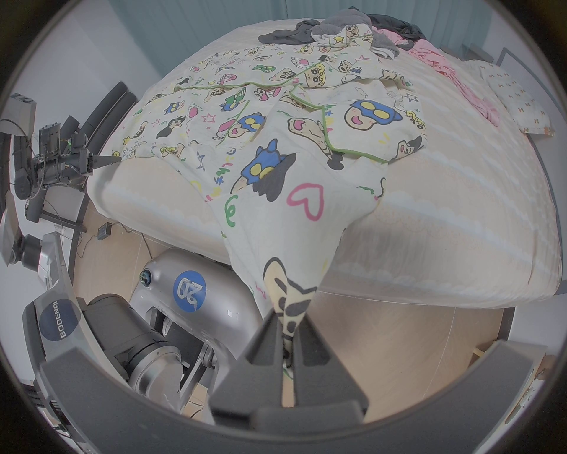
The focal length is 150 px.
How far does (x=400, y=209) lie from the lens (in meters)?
0.119

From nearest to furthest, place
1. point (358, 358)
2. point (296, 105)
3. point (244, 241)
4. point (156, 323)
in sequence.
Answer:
point (244, 241) < point (296, 105) < point (156, 323) < point (358, 358)

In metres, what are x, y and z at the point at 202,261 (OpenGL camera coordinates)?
(-0.201, -0.084, -0.348)

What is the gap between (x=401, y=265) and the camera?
11.6cm

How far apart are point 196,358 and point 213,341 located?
13.4 cm

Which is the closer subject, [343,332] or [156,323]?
[156,323]

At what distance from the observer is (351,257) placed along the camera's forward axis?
0.413 feet

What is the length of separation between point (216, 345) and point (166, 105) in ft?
1.800

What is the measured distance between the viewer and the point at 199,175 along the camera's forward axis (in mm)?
147

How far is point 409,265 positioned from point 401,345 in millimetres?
578

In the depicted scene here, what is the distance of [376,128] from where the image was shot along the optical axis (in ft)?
0.383

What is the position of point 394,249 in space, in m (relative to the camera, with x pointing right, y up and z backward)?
(0.098, -0.019, -0.116)

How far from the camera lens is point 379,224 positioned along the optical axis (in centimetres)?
12.1

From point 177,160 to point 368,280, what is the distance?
0.858 ft

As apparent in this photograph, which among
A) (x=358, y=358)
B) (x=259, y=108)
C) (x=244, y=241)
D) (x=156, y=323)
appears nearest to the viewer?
(x=244, y=241)

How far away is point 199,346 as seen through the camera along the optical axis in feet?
1.026

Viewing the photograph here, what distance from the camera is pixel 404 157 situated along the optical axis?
0.130 meters

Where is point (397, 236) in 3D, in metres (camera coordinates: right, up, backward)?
(0.101, -0.008, -0.116)

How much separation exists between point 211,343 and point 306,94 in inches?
18.93

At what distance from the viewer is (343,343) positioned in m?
0.425

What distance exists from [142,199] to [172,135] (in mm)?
111

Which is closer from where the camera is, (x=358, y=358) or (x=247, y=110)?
(x=247, y=110)

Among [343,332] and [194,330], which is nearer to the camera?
[194,330]
